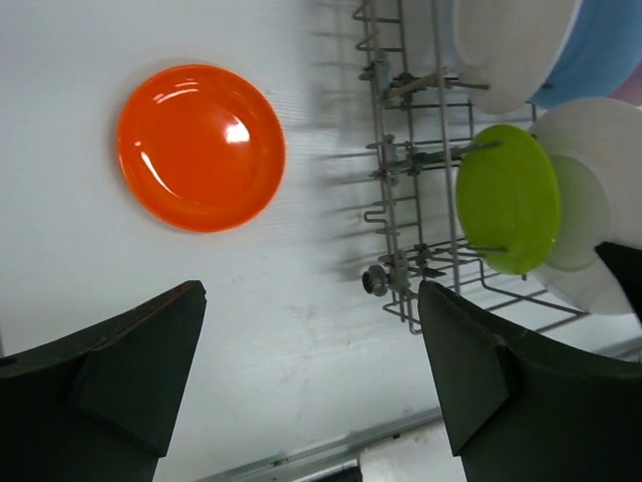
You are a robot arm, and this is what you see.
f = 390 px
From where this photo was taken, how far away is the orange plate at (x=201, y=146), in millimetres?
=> The depth is 365 mm.
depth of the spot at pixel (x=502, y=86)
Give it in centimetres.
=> Its depth is about 33.6 cm.
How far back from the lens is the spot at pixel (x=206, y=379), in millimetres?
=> I'd estimate 398 mm.
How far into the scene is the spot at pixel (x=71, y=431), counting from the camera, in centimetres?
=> The spot at pixel (x=71, y=431) sits about 7.3 cm away.
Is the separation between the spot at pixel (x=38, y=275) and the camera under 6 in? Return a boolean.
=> False
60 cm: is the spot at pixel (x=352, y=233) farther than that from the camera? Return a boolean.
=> False
